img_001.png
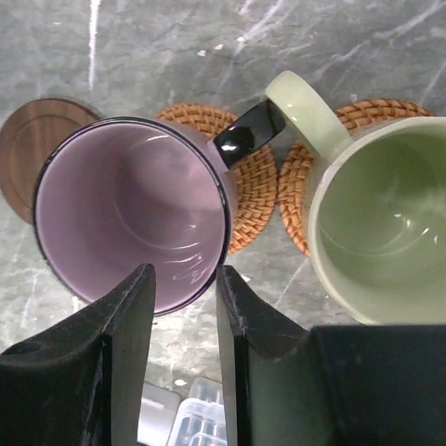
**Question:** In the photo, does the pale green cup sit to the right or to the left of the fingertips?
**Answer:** right

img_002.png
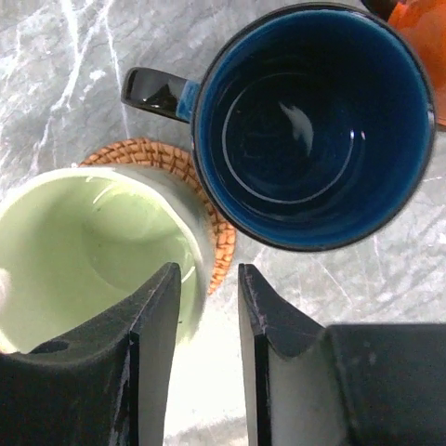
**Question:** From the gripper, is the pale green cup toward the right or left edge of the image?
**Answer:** left

